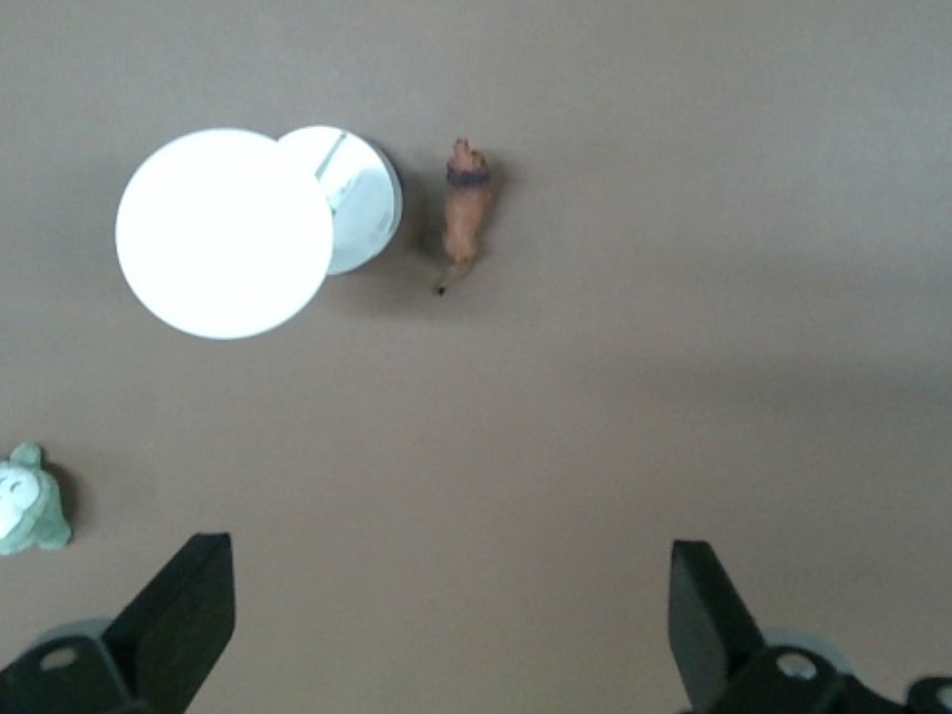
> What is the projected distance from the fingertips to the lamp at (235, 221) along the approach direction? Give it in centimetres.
25.3
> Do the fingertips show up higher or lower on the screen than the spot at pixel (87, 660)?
higher
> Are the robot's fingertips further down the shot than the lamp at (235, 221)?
yes
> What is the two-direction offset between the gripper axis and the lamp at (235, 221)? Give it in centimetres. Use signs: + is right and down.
(-13.6, -8.5)
